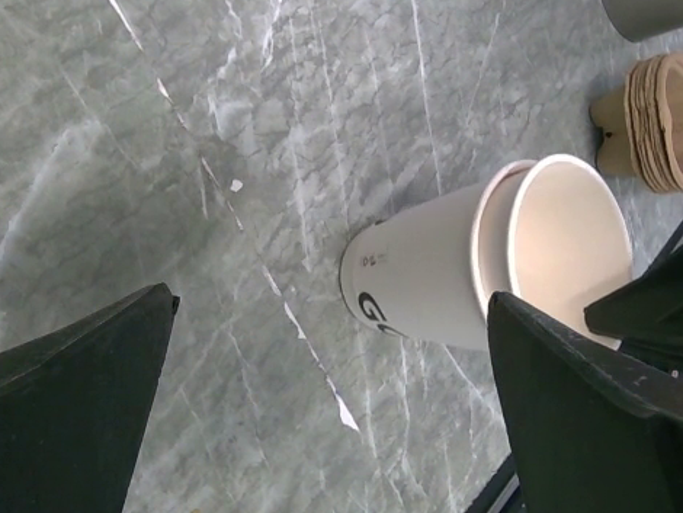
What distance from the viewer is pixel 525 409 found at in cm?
11.7

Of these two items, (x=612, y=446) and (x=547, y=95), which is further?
(x=547, y=95)

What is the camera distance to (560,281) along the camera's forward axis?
0.852ft

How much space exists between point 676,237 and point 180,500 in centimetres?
51.1

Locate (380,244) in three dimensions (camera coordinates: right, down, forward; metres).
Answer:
(0.019, -0.006, 0.286)

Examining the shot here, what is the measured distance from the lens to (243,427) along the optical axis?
0.931ft

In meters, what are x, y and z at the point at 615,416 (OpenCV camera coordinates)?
(0.038, 0.022, 0.078)

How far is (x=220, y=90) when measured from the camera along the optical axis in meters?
0.279

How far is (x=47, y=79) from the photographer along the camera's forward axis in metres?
0.235

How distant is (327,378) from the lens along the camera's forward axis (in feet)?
1.026

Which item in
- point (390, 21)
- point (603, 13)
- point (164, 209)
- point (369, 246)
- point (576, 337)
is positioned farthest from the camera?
point (603, 13)

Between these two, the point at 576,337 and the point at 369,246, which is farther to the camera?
the point at 369,246

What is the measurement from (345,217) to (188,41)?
12.2 centimetres

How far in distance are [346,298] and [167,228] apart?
0.104 m

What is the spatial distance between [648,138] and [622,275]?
0.202 meters

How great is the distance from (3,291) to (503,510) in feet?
1.122

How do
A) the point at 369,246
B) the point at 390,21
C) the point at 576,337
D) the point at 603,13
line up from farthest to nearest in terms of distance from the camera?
the point at 603,13
the point at 390,21
the point at 369,246
the point at 576,337

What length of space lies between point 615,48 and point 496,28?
16.3 cm

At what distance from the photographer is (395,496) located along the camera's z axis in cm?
33.9

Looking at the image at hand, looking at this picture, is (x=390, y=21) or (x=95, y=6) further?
(x=390, y=21)

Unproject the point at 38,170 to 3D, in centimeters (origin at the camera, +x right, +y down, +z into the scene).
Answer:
(-12.5, -3.5, 23.3)

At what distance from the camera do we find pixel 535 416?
111mm

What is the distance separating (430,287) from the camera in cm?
24.5
